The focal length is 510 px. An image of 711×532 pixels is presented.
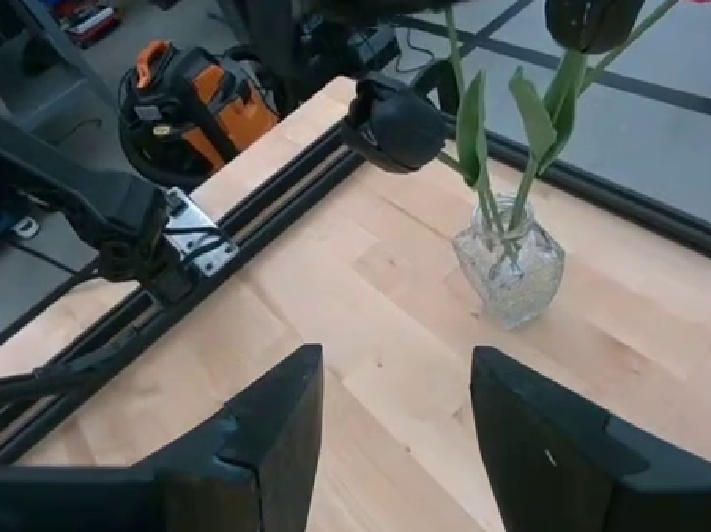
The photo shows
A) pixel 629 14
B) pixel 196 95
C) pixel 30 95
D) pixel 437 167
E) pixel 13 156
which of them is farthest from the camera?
pixel 30 95

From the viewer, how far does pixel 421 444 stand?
42.0cm

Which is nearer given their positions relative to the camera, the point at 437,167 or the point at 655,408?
the point at 655,408

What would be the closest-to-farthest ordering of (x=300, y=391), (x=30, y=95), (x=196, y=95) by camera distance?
(x=300, y=391), (x=196, y=95), (x=30, y=95)

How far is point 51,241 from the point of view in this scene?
2.351 metres

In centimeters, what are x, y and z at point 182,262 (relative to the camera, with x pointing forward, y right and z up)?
(58.6, -20.0, 0.4)

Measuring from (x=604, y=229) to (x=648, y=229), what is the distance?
0.121 feet

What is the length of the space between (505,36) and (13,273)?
7.899 feet

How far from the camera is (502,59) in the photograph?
2.091 metres

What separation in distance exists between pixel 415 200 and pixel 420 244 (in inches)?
2.58

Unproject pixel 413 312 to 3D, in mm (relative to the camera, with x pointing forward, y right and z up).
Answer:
(499, 57, -46)

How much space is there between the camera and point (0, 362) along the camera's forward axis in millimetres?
640

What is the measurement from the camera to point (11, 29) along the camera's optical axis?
2802 mm

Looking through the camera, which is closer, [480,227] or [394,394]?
[480,227]

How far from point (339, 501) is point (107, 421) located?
0.280 m

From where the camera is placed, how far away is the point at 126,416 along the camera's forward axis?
0.532 meters

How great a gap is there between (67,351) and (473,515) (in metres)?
0.484

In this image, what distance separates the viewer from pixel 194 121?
1.684 meters

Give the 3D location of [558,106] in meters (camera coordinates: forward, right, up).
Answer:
(0.250, 0.099, 0.078)

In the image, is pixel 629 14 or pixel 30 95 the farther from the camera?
pixel 30 95

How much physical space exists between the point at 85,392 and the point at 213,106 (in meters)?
1.331

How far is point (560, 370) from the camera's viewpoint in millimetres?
420

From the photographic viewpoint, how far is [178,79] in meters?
1.606
